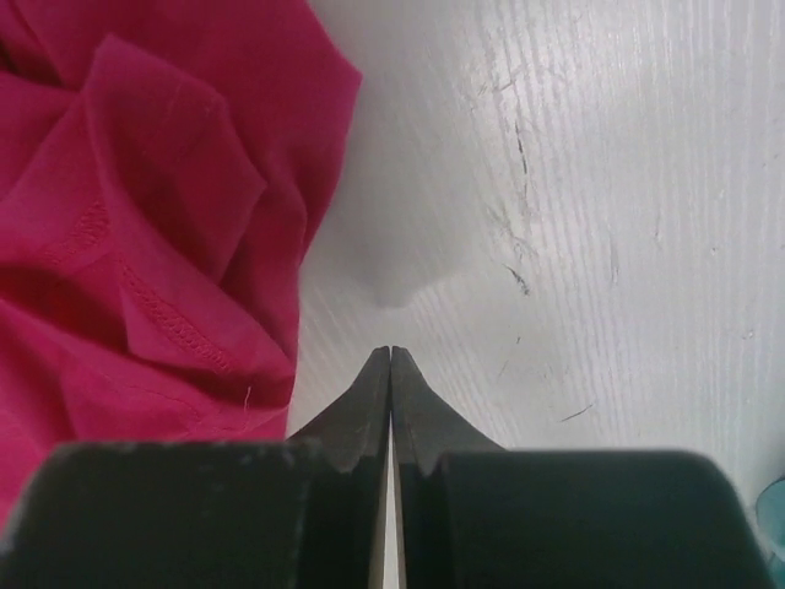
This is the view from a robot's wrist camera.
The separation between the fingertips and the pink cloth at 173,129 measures 3.4 inches.
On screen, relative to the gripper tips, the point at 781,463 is lower.
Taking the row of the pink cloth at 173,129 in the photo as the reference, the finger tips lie below it.
